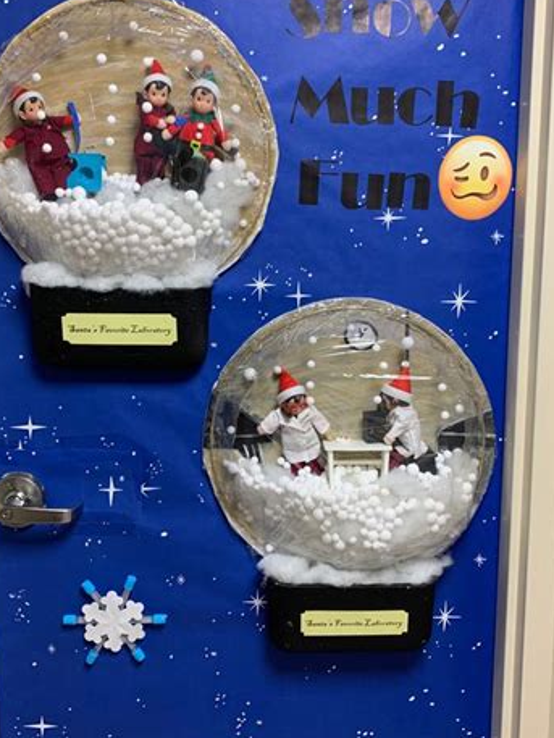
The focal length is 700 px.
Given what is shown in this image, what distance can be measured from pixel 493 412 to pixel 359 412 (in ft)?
0.58

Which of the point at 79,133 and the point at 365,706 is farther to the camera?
the point at 365,706

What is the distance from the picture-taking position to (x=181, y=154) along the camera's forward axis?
81 cm

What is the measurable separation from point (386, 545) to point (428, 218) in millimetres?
411

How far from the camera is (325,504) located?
2.89 feet

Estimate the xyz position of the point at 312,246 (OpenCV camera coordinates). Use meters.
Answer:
(0.04, -0.15, 0.87)

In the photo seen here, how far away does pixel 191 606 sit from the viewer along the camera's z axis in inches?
37.8

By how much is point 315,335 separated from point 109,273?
0.87ft

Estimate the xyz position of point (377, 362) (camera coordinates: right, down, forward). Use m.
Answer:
(0.13, -0.01, 0.90)

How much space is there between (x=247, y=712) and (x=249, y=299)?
573 millimetres

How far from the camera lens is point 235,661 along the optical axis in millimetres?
980

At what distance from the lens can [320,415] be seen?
35.4 inches

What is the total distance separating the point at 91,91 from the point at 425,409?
0.57 m

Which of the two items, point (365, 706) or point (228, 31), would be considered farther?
point (365, 706)

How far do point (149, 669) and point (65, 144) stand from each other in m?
0.70

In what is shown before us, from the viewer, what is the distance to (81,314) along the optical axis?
0.84m

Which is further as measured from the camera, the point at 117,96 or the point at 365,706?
the point at 365,706

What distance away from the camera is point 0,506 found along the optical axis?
0.92 metres

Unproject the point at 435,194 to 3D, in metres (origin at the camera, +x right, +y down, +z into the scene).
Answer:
(0.20, -0.22, 0.87)

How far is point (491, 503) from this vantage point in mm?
947

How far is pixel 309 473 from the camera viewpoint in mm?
901
